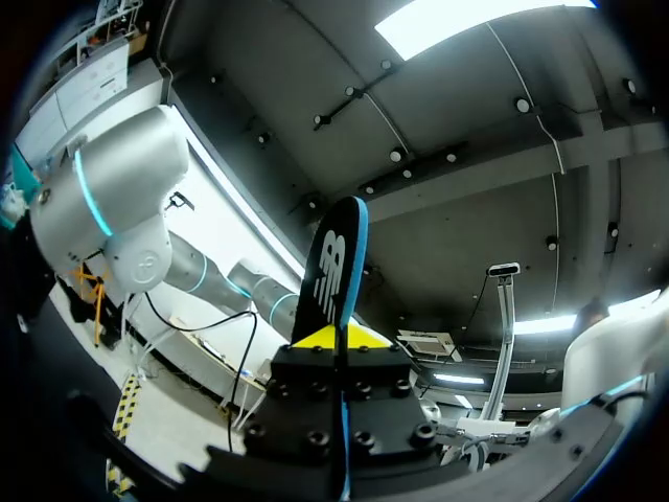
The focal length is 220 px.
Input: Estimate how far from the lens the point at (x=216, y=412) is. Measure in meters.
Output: 1.874 meters
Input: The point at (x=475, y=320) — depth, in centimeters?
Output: 300.1 centimeters
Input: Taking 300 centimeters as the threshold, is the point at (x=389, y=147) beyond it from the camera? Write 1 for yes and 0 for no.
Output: 0
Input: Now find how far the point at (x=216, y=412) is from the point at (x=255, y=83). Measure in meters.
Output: 4.463 meters
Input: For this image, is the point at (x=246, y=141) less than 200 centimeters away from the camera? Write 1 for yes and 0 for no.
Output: 0
